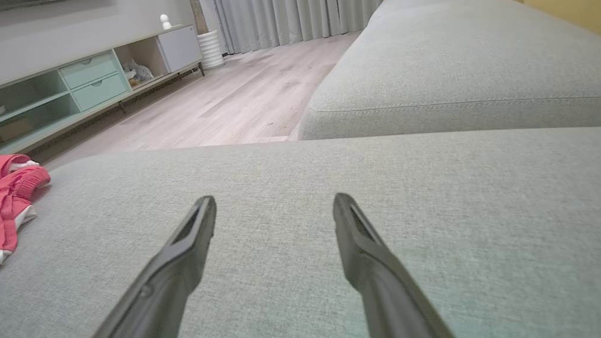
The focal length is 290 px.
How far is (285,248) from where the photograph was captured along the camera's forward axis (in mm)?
185

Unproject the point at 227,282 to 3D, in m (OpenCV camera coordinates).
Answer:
(-0.043, 0.068, 0.168)

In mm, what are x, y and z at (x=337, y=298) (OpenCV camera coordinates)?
(19, 66, 150)

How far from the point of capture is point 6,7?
59.51 inches

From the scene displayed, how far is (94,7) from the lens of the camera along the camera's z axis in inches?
83.13

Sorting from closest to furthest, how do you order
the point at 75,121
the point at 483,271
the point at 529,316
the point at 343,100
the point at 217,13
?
the point at 529,316 → the point at 483,271 → the point at 343,100 → the point at 75,121 → the point at 217,13

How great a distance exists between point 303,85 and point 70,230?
1736mm

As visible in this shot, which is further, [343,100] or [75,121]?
[75,121]

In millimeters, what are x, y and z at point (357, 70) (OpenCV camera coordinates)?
(114, -200, 617)

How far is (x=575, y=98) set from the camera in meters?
0.415

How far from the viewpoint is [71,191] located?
0.337m

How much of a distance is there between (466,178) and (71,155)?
2.048 m

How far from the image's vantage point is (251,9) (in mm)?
3431

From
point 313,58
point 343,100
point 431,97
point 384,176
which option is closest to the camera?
point 384,176

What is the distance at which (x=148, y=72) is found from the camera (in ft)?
7.867

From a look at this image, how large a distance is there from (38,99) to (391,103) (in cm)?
215.2

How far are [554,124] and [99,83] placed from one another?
229.0 cm

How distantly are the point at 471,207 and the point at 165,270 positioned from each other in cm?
18.6

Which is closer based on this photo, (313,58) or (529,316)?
(529,316)

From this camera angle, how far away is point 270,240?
0.632ft

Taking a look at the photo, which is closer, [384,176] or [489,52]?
[384,176]

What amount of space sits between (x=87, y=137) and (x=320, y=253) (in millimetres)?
2224

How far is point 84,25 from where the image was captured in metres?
2.040
